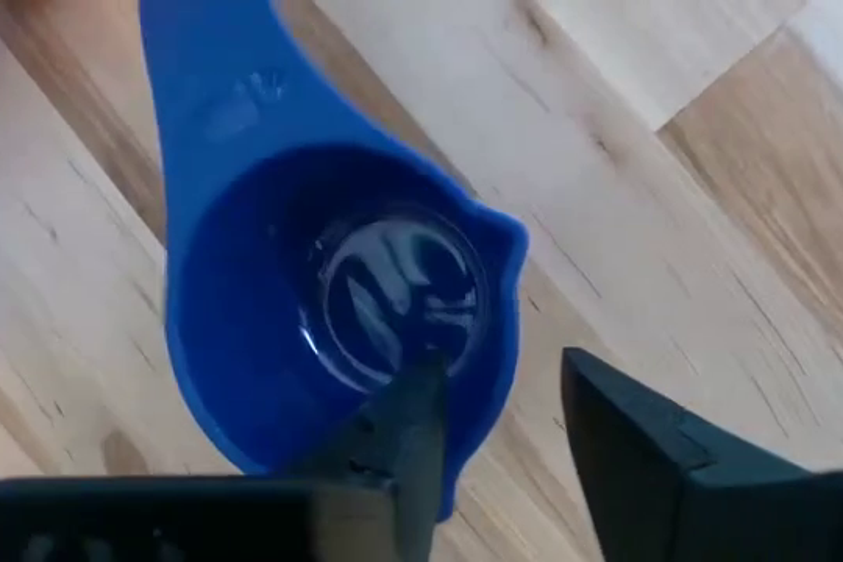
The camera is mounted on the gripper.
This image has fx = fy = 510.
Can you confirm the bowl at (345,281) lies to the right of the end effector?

No.

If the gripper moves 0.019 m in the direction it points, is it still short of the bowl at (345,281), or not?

Yes.

